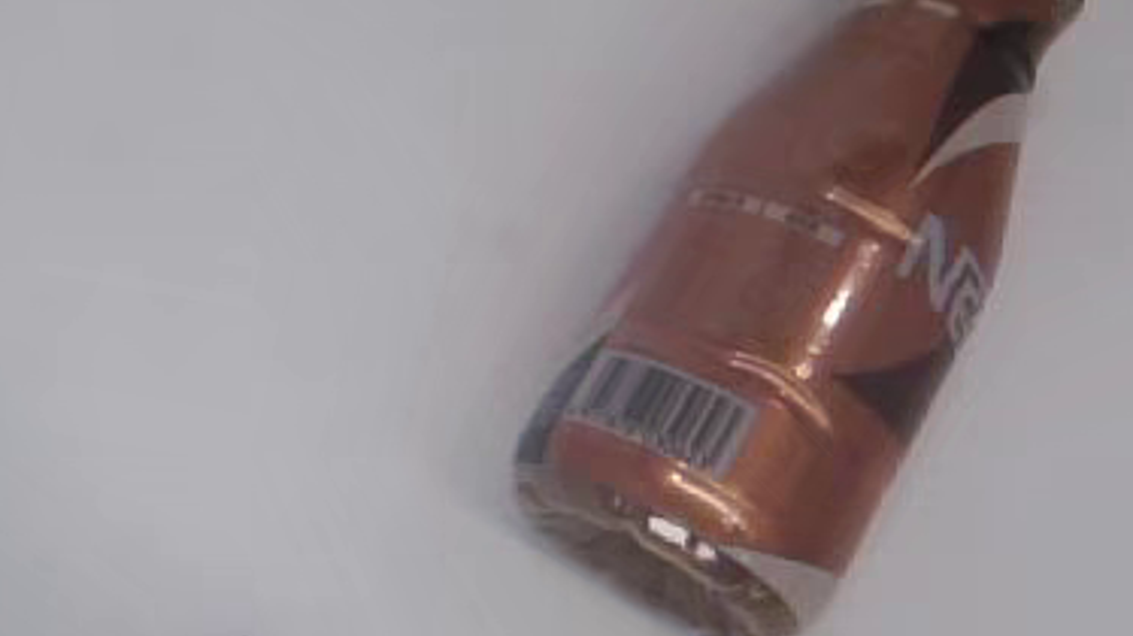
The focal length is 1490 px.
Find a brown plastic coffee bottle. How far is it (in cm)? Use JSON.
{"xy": [710, 455], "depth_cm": 22.6}
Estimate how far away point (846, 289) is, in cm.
23.4
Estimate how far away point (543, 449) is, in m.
0.241
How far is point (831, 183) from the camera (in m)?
0.240
